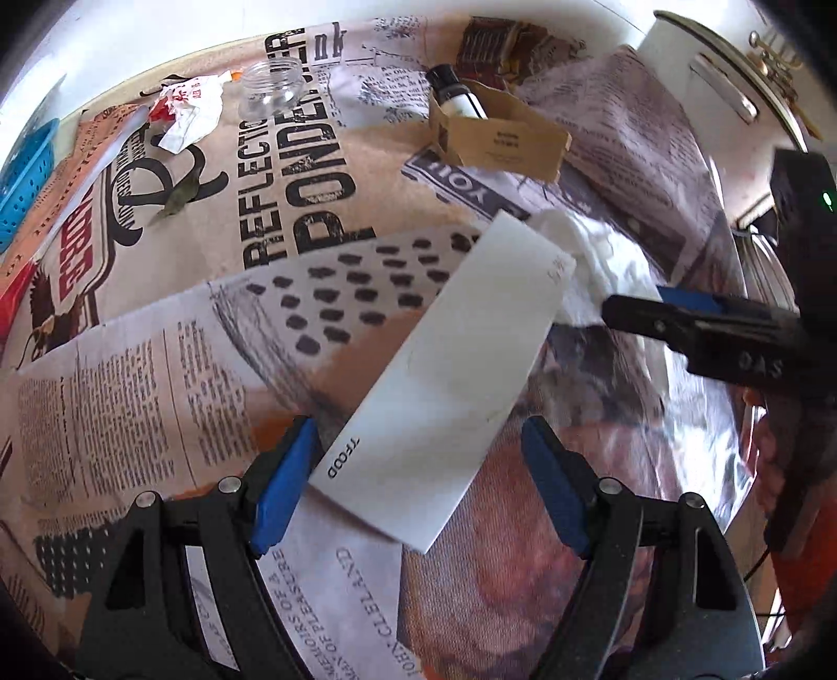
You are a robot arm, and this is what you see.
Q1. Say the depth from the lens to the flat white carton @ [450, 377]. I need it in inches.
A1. ~4.4 in.

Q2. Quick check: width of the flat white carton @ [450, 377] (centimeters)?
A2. ~4.6 cm.

